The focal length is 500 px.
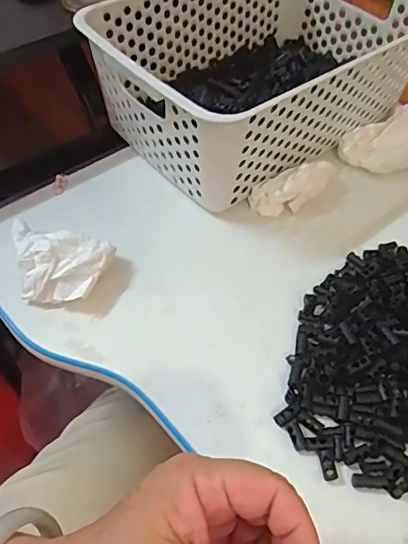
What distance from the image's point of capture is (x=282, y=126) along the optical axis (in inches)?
16.62

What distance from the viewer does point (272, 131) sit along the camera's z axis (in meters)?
0.416

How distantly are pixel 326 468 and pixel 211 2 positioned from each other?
475mm

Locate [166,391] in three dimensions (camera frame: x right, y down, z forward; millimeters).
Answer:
(-27, 86, 357)

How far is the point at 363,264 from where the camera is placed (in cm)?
42.2

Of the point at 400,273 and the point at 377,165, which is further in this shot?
the point at 377,165

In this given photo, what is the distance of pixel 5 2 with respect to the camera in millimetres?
500

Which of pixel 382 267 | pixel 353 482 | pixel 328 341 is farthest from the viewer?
pixel 382 267

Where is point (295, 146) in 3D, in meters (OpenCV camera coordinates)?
(0.084, -0.115, 0.463)

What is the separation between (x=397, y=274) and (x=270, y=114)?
0.162m

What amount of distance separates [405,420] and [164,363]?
17.2 cm

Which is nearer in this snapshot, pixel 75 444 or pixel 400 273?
pixel 400 273

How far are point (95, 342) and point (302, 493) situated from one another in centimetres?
17.9

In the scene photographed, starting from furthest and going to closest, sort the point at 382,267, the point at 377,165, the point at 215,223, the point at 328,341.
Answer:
the point at 377,165 > the point at 215,223 > the point at 382,267 > the point at 328,341

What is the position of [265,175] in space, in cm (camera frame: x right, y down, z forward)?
(5.6, -8.8, 46.0)

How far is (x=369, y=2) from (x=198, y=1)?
19.5cm

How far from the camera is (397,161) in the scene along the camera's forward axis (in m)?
0.508

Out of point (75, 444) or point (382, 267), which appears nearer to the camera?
point (382, 267)

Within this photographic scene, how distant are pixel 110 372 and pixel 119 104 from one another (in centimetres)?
25.4

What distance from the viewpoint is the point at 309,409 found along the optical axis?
13.47 inches

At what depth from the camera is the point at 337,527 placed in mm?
300

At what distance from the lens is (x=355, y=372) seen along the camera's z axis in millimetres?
354

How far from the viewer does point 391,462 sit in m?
0.322
